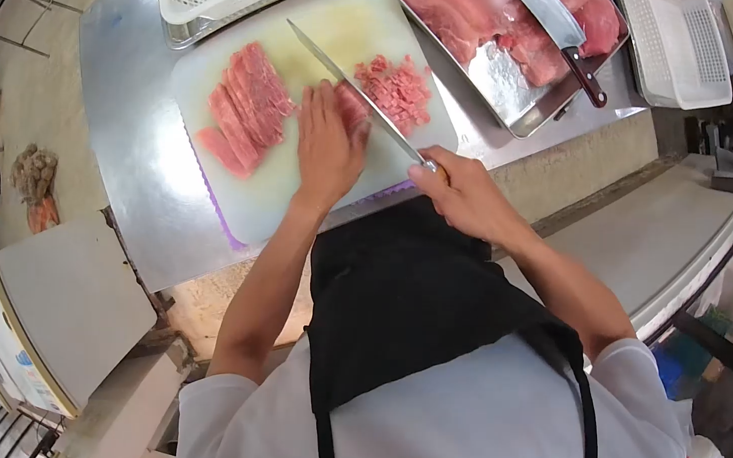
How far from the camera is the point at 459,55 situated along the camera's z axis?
0.400 meters

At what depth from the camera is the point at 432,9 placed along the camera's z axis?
1.230ft

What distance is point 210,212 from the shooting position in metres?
0.495

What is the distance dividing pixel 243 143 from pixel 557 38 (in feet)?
1.730

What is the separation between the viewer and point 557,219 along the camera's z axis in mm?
1276

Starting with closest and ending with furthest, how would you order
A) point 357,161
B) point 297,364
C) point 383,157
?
point 297,364 < point 357,161 < point 383,157

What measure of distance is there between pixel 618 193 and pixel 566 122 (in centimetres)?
112.0

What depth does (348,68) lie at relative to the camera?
1.378 feet

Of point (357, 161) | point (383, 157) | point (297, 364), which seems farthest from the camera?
point (383, 157)

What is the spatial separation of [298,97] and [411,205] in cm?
25.0

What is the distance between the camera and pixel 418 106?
0.422 m

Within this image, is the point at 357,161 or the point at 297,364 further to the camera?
the point at 357,161

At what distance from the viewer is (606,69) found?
43.5 cm

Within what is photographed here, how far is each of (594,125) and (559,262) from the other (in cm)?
37.6

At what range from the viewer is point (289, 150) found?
441 mm

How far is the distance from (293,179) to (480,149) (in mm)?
309

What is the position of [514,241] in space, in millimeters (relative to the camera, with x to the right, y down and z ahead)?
(154, 15, 297)

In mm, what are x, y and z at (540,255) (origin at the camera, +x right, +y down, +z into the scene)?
(185, 32, 293)

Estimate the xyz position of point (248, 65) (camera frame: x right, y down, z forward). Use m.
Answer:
(-0.180, -0.240, 0.391)

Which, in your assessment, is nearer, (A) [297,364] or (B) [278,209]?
(A) [297,364]

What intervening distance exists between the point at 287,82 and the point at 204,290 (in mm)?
1401

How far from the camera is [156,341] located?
133.9 cm
